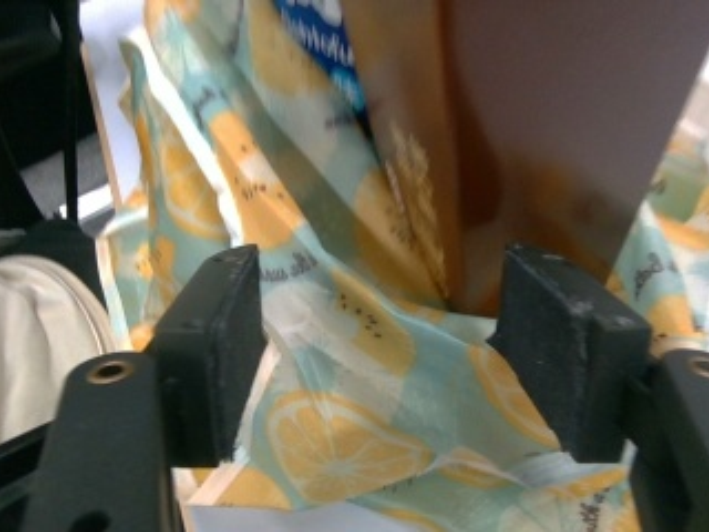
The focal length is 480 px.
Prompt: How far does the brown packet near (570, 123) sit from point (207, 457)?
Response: Around 0.090 metres.

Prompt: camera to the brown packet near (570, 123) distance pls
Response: About 0.095 metres.

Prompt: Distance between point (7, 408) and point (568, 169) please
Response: My estimate is 0.248 metres.

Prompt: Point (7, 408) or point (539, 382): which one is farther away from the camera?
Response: Point (7, 408), by depth.

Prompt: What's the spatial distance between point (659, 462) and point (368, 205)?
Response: Roughly 0.108 metres in a straight line.

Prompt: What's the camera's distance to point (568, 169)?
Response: Depth: 0.105 metres.

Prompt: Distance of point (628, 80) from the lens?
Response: The depth is 0.087 metres.

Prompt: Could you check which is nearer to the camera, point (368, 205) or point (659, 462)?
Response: Point (659, 462) is closer to the camera.

